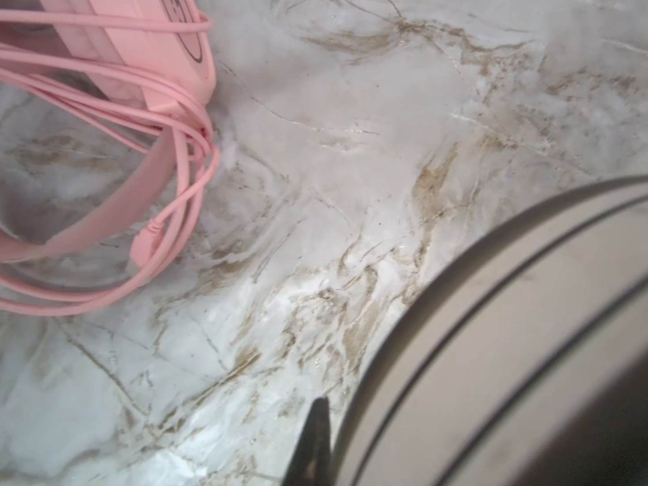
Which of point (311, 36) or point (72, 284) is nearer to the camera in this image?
point (72, 284)

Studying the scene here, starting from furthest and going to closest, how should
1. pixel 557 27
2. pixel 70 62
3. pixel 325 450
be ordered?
pixel 557 27 > pixel 70 62 > pixel 325 450

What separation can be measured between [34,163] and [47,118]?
0.03 m

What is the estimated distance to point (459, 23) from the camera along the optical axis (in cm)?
24.5

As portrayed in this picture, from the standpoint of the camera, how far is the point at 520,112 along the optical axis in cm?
23.6

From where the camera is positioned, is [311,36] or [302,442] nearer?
[302,442]

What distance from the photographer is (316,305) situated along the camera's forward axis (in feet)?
0.71

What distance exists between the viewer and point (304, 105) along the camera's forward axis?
23.6cm

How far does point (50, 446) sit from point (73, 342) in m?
0.06

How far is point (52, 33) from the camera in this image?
15.4 cm

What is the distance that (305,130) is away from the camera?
0.767ft

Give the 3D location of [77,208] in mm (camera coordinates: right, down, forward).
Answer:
(-171, -23, 227)

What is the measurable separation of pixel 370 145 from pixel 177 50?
0.13 m

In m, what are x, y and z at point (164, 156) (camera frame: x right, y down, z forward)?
(-0.090, -0.047, 0.182)

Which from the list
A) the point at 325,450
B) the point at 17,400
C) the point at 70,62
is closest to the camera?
the point at 325,450

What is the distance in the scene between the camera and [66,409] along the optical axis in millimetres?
211

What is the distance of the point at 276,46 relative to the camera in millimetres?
242

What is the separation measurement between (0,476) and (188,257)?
0.17 m

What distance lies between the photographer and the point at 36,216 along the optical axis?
0.23 meters

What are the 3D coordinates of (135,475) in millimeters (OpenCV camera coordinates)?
(-122, 142, 206)

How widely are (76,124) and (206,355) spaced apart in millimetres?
181

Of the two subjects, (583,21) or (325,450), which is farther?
(583,21)

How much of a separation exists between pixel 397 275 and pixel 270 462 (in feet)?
0.49
